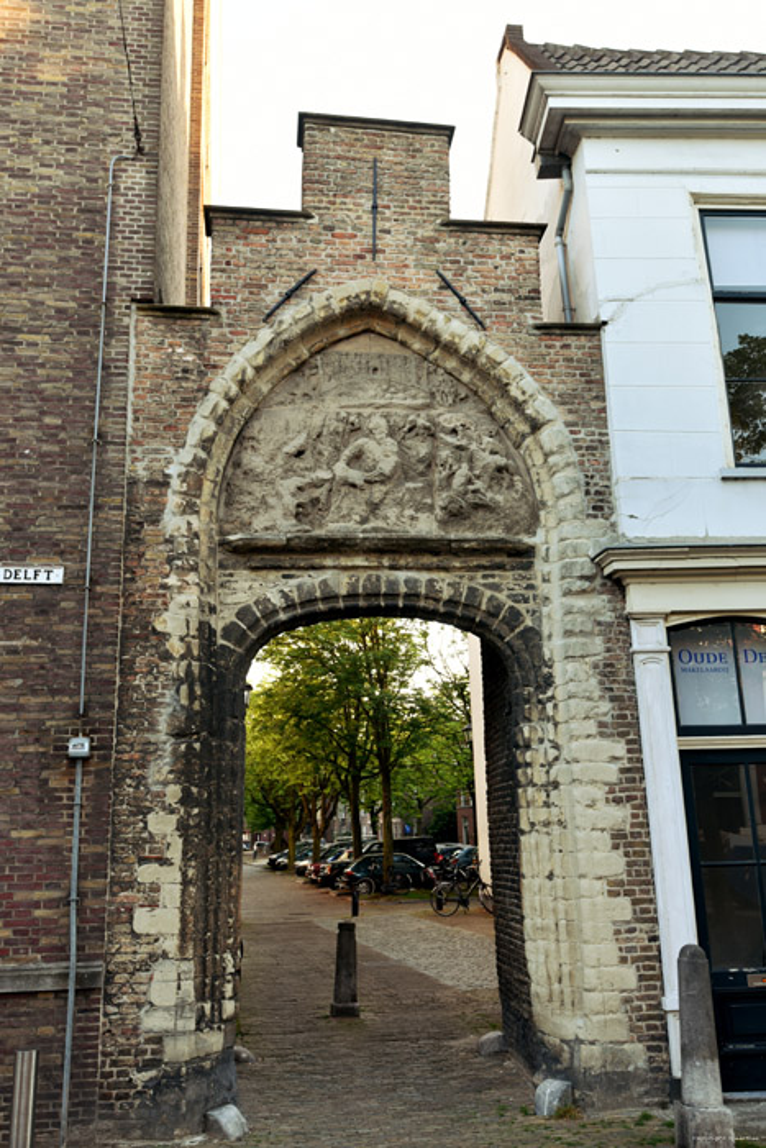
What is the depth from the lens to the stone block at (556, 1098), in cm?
713.7
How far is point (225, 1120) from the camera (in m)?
6.832
